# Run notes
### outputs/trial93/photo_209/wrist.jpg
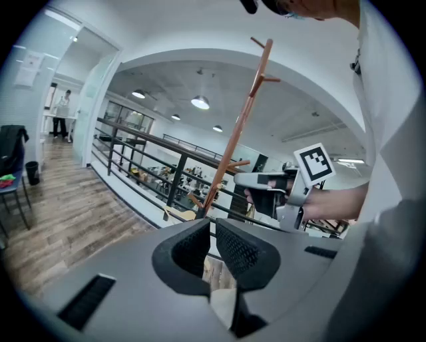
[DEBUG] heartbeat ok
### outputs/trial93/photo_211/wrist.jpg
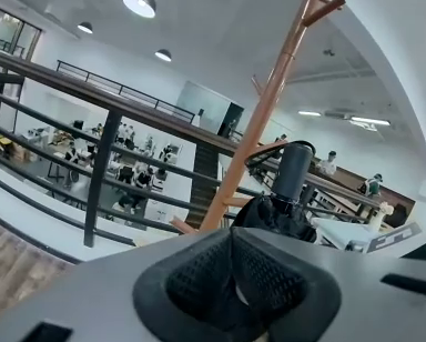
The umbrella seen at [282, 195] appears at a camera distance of 18.4 cm.
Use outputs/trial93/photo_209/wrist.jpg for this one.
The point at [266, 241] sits 5.9 cm from the camera.
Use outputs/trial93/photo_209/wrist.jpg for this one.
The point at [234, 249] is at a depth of 7.1 cm.
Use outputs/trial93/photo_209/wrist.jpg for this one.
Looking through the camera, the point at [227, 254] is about 7.9 cm away.
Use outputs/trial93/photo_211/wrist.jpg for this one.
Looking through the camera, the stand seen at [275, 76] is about 27.6 cm away.
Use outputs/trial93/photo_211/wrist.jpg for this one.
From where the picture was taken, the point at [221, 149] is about 88.7 cm away.
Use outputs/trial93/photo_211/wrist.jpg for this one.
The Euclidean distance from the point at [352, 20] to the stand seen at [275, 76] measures 129.4 cm.
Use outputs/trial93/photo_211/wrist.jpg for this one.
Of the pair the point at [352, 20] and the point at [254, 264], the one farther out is the point at [352, 20].
